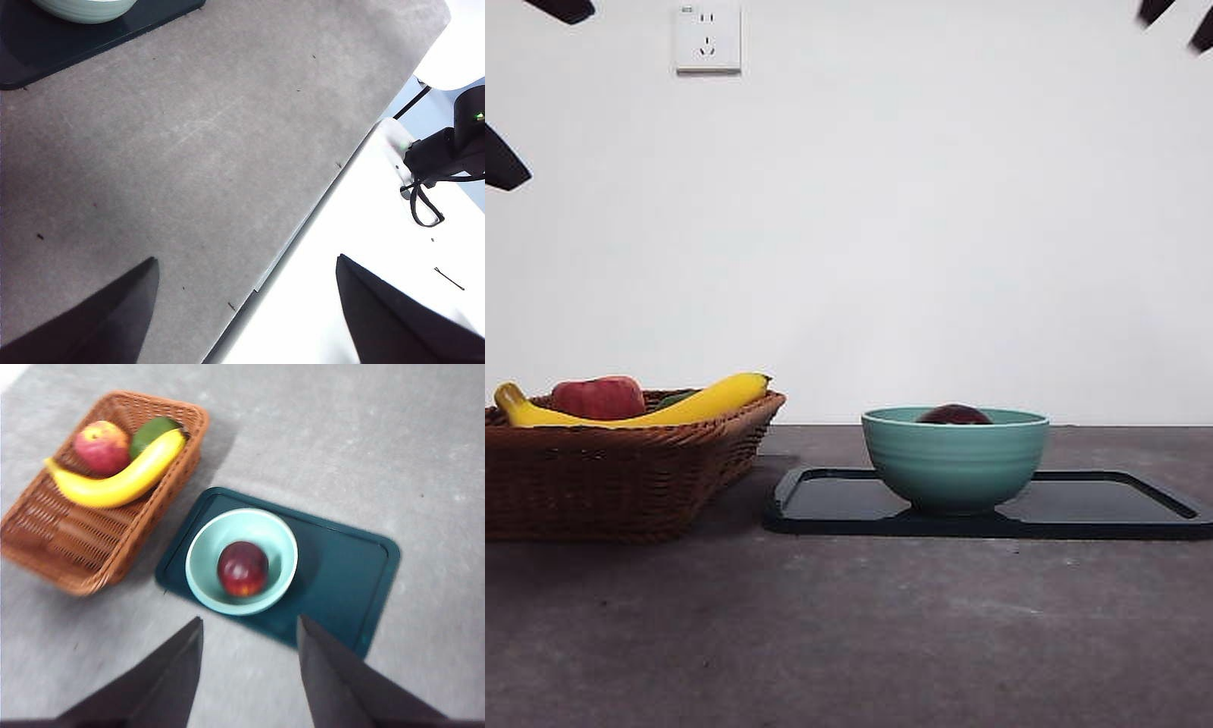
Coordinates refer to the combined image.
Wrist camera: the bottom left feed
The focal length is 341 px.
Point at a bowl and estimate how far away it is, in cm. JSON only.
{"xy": [201, 562], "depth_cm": 38.6}
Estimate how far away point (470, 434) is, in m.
0.448
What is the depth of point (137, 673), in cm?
8.3
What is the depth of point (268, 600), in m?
0.338
